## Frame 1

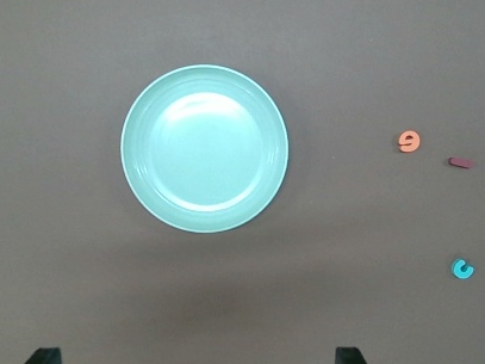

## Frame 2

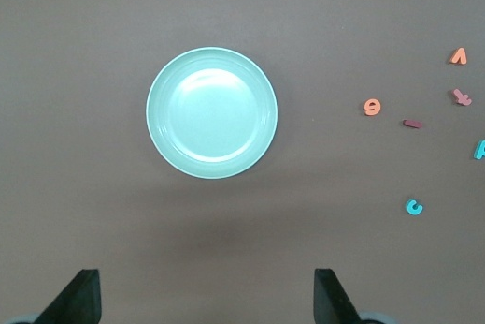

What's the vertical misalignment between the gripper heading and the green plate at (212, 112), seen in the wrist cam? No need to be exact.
up by 7 cm

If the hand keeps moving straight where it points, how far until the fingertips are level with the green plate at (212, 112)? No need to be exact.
41 cm

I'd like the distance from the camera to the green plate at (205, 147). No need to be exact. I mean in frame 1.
56 cm

